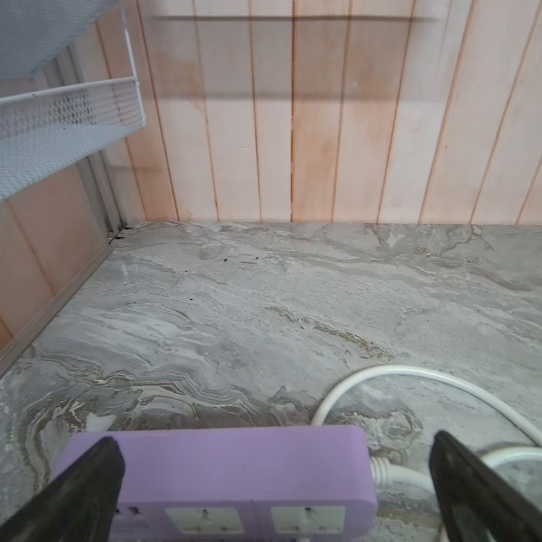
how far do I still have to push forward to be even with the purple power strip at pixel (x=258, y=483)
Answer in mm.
26 mm more.

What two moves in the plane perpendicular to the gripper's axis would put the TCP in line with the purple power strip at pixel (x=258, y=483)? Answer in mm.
The gripper should go 9 mm to the left and 61 mm down.

